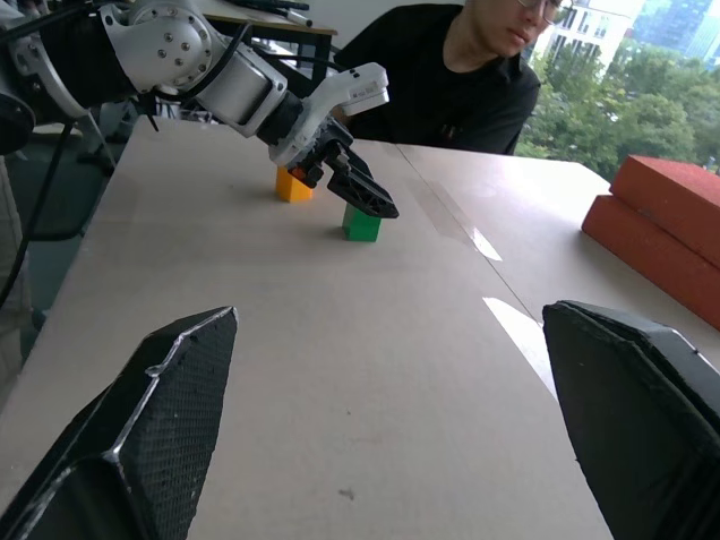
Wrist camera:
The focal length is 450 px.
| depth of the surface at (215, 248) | 39.9 cm. |
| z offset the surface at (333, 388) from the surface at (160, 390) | 23.0 cm. |
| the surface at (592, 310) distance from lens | 8.7 cm. |
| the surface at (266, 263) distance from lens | 39.7 cm. |
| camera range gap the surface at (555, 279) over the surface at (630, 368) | 40.2 cm. |
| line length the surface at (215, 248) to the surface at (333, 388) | 18.1 cm. |
